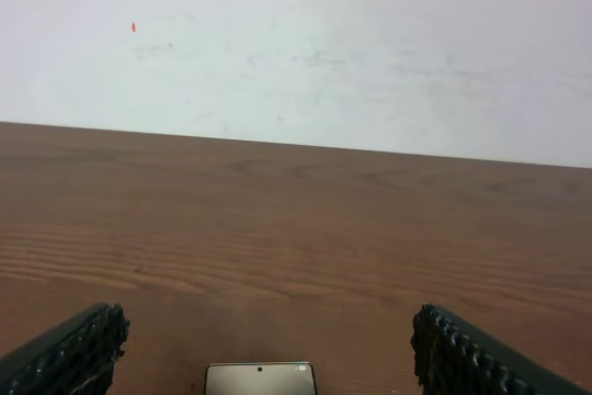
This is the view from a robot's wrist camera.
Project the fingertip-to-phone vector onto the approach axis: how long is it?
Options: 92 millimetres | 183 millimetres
92 millimetres
